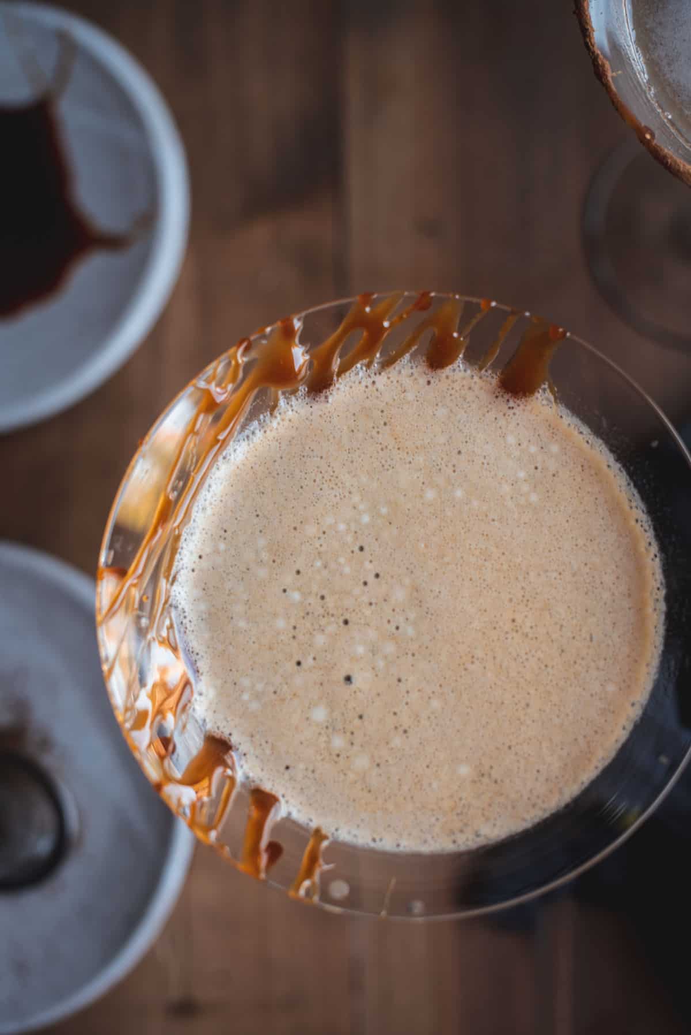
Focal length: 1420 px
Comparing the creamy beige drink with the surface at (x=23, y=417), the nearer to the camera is the creamy beige drink.
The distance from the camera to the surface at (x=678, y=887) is 0.286 meters.
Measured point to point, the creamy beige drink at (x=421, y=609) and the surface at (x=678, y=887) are 0.096 meters apart.
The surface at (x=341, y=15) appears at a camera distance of 0.290 meters.
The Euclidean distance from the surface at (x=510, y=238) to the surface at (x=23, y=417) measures 0.105 meters.
